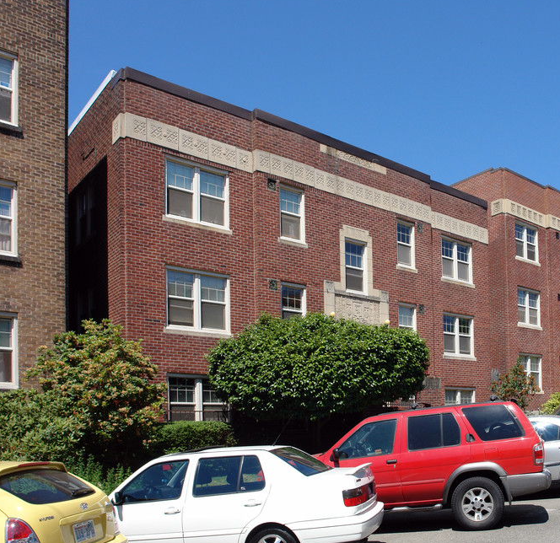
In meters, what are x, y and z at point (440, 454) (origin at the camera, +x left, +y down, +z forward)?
(-2.36, 2.69, 10.55)

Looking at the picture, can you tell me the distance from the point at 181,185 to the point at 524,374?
15.6 meters

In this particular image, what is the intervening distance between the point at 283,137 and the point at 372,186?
3.82 metres

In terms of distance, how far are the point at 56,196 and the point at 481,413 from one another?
9932mm

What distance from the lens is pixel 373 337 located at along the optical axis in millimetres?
17293

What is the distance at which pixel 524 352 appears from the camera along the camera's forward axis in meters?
27.9

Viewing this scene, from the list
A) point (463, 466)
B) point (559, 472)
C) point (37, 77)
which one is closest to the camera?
point (463, 466)

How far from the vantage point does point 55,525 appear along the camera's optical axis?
6278mm

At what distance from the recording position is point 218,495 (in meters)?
8.46

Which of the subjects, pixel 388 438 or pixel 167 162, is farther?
pixel 167 162

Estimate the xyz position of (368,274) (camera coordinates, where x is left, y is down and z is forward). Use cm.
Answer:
(-272, 9, 2211)

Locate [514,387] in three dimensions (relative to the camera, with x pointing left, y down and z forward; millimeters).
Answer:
(-8554, 4222, 26176)

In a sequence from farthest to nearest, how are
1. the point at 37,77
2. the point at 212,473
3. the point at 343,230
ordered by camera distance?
the point at 343,230
the point at 37,77
the point at 212,473

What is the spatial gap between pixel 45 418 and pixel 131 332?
15.2 ft

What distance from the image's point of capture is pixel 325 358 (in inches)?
636

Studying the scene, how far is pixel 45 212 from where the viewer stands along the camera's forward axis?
15.3 metres

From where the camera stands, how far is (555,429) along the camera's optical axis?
44.6 ft

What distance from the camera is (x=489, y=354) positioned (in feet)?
89.2

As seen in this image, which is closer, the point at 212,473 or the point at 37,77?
the point at 212,473

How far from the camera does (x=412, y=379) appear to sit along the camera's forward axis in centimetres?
1790

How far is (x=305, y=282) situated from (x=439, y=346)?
6.68 metres

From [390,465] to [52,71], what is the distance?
11.2 metres
